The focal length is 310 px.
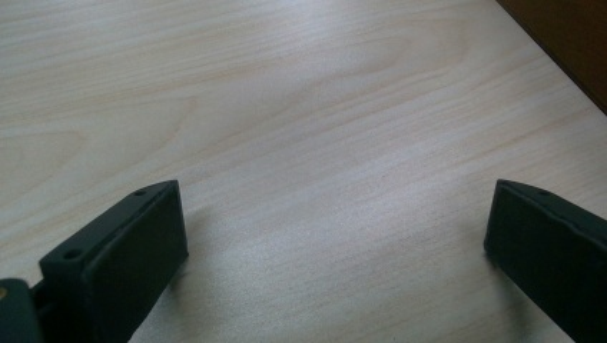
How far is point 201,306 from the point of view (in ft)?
0.306

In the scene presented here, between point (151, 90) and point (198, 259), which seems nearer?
point (198, 259)

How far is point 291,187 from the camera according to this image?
0.362 ft

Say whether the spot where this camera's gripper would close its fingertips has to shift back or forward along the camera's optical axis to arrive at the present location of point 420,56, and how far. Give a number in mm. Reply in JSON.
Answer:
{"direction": "forward", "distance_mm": 24}

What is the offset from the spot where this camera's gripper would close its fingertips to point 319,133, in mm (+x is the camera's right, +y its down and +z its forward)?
(-3, -22, 7)

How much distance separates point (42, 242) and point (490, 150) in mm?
161

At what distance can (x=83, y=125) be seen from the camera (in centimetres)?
12.2

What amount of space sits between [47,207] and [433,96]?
0.150 meters

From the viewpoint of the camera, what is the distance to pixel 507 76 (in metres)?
0.133

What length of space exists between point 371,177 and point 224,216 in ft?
0.175

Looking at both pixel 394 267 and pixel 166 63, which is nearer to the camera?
pixel 394 267

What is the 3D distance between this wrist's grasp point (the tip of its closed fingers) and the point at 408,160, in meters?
0.031

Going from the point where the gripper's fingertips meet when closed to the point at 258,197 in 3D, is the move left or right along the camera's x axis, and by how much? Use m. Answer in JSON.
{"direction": "left", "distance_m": 0.025}

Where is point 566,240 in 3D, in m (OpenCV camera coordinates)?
(0.052, 0.014, 0.061)

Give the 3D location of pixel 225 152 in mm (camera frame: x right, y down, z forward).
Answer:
(-29, -7, 117)

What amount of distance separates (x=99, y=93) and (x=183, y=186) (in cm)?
6.0

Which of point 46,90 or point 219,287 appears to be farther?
point 46,90

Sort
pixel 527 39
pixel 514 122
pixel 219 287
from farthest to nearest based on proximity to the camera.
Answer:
pixel 527 39
pixel 514 122
pixel 219 287

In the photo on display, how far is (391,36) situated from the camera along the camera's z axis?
0.471ft

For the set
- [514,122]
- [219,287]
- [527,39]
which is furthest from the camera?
[527,39]

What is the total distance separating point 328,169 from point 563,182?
85 mm

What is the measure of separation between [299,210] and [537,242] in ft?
0.215

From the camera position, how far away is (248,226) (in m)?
0.104

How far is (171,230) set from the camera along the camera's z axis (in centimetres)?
7.8

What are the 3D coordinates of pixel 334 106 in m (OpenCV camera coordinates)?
(0.012, -0.026, 0.126)

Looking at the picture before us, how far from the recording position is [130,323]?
6.2 centimetres

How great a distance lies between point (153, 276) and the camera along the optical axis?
0.070 meters
